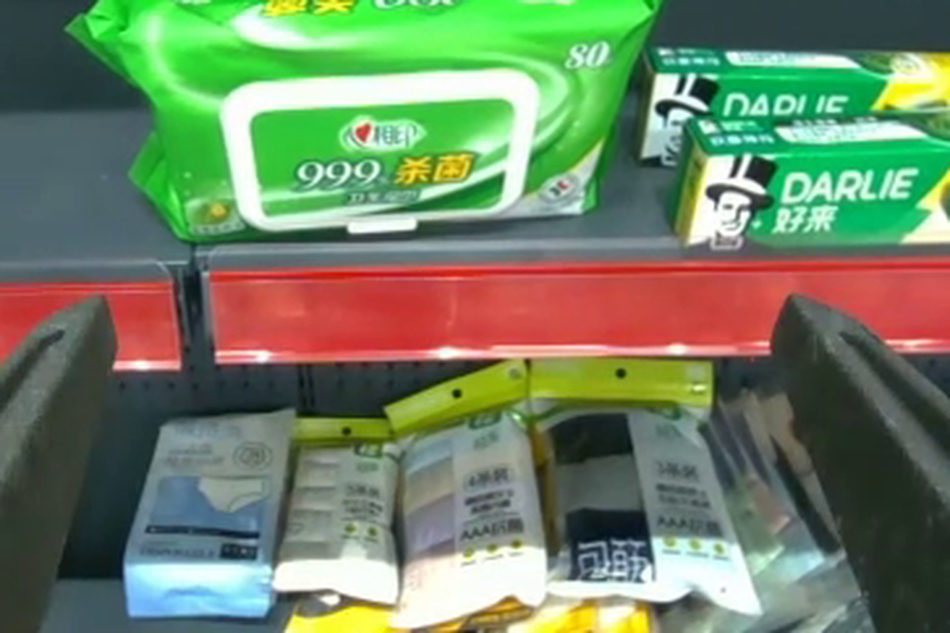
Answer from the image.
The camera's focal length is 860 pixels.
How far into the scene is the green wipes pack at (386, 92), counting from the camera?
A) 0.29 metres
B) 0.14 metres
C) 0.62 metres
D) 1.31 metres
A
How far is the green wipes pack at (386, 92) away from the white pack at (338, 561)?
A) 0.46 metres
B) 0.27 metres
A
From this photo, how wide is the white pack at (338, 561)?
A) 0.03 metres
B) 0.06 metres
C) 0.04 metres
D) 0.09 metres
D
